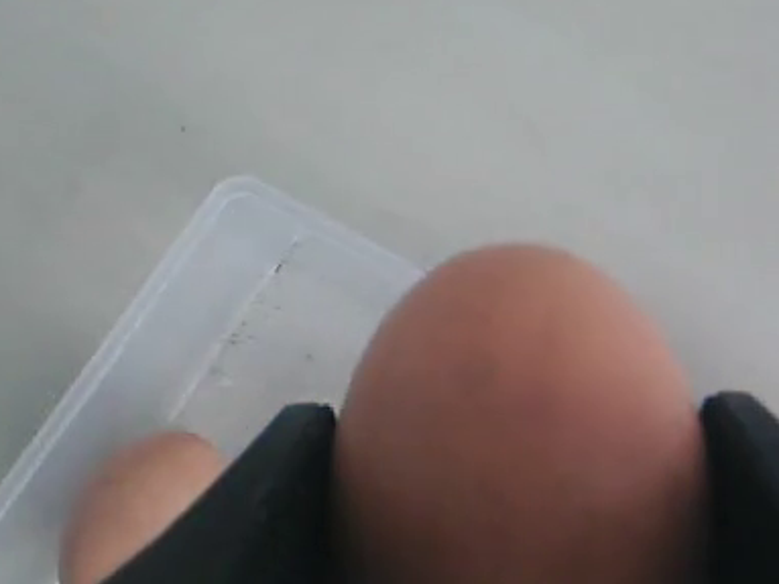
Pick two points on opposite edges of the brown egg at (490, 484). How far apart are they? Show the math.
Actual span: about 3.7 cm
Edges: (336, 484), (704, 484)
Span in the image = 704 - 336 = 368 px
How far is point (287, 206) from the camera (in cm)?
36.2
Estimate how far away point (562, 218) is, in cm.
36.0
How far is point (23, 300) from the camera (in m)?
0.353
